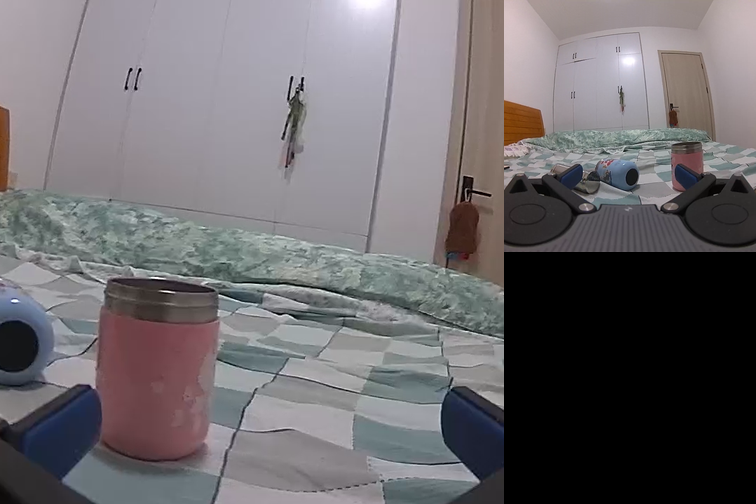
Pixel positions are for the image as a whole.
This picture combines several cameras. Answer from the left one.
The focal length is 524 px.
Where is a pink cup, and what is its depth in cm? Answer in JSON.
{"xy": [157, 379], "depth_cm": 31.2}
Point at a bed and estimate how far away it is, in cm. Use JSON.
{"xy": [312, 434], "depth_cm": 40.6}
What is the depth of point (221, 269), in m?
1.197
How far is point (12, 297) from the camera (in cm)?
40.8
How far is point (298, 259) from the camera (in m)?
1.214
